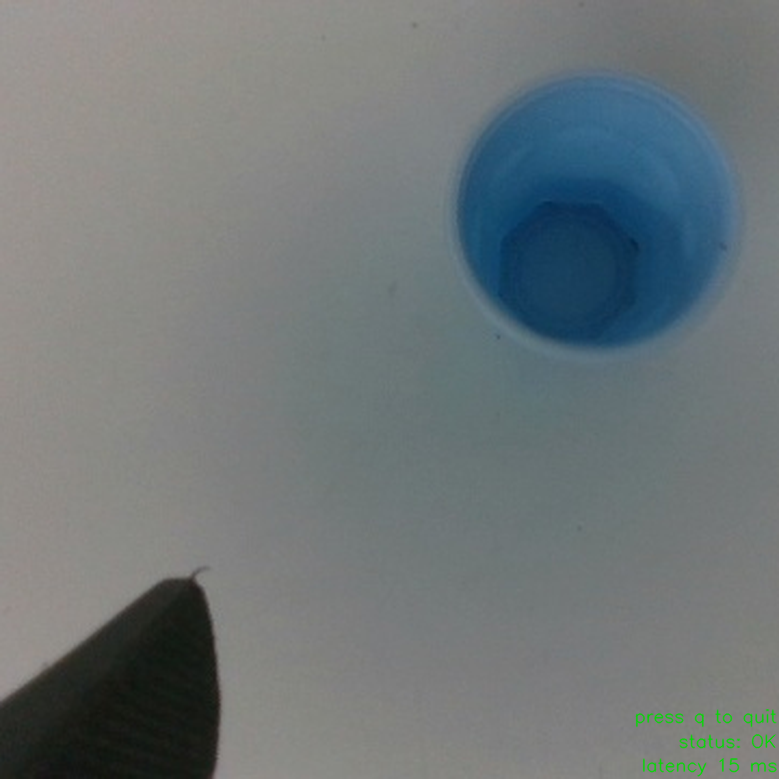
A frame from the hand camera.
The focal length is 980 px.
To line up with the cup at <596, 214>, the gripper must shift right.
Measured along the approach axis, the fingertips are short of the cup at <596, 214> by 21.0 centimeters.
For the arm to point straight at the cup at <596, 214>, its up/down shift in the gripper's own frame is 0.7 centimeters up.
